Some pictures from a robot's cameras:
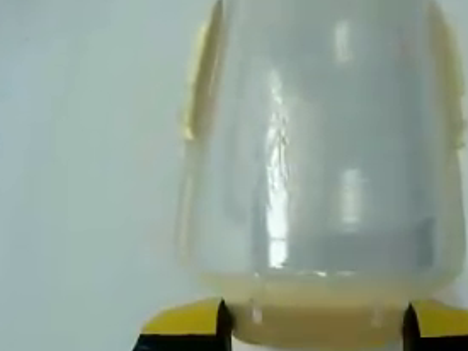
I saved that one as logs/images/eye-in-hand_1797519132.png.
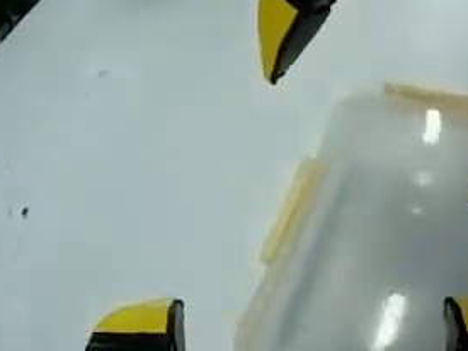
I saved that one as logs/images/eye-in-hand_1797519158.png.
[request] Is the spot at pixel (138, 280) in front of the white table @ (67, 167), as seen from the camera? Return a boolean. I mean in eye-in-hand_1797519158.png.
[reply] True
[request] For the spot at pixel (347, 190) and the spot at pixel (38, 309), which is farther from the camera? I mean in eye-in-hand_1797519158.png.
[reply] the spot at pixel (38, 309)
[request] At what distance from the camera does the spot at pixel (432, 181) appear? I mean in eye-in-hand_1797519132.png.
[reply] Approximately 189 mm.
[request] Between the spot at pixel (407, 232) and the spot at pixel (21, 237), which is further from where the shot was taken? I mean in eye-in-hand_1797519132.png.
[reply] I think the spot at pixel (21, 237).
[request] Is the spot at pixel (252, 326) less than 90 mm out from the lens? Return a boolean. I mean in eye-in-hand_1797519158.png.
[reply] False
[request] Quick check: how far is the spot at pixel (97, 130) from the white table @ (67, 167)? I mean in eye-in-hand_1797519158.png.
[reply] Somewhere around 56 mm.
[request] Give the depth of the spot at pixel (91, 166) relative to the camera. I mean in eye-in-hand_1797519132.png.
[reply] Roughly 298 mm from the viewpoint.
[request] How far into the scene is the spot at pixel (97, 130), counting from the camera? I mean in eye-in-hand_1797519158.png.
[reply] 391 mm or so.
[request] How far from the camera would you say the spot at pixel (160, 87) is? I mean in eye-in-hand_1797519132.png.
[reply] Maybe 296 mm.
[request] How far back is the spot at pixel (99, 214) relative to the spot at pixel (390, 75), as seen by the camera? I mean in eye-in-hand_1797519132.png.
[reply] Roughly 67 mm.
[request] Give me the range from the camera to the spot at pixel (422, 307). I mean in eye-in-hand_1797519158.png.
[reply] Estimated at 191 mm.
